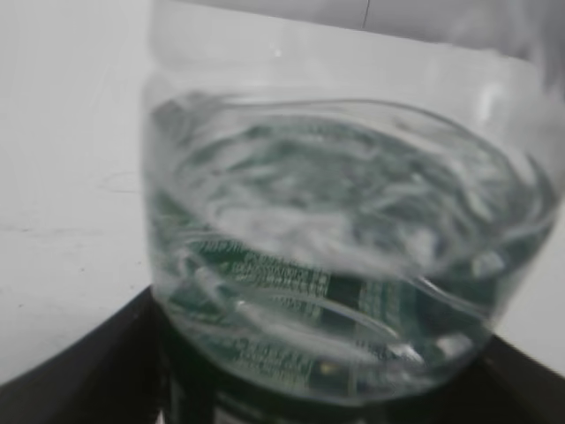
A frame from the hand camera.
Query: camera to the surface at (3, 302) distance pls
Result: ~15.2 cm.
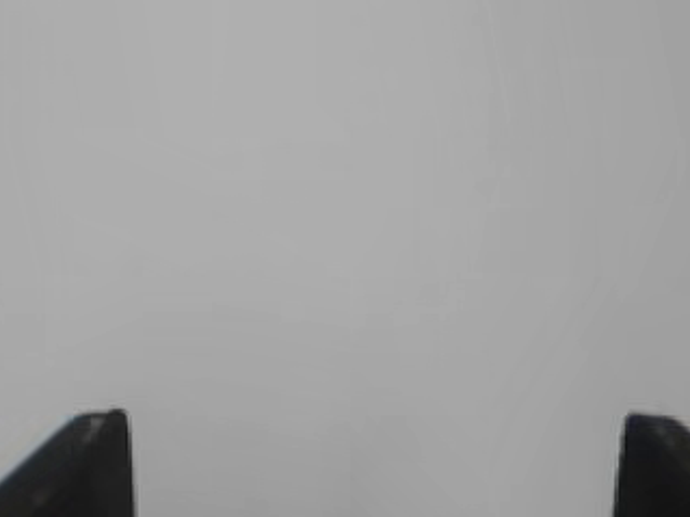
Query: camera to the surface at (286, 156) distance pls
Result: ~51.9 cm.
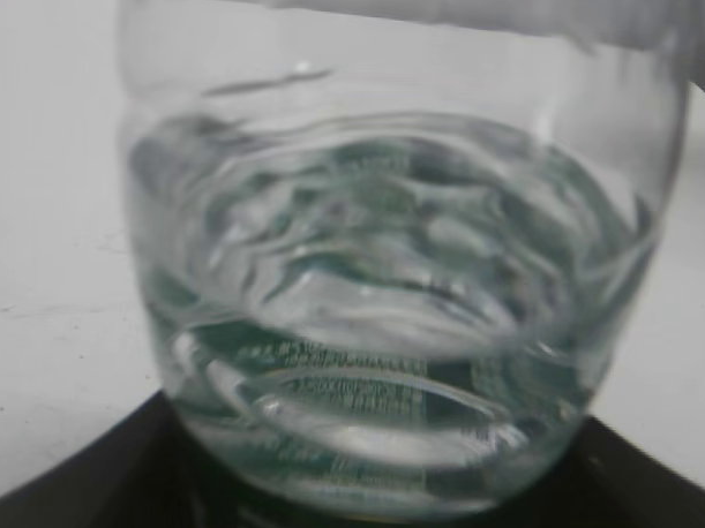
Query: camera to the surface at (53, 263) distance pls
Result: ~20.1 cm.
